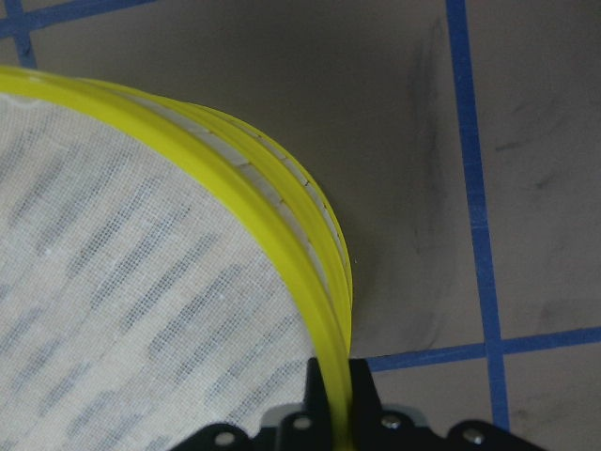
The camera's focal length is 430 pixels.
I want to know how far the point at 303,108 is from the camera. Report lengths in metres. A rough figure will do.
0.24
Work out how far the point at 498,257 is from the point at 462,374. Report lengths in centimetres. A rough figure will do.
8
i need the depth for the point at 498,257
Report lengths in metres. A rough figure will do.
0.25
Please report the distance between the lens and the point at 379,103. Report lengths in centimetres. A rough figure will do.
24
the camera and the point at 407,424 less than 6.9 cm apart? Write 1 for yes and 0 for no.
0
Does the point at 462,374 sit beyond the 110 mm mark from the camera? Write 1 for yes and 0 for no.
1
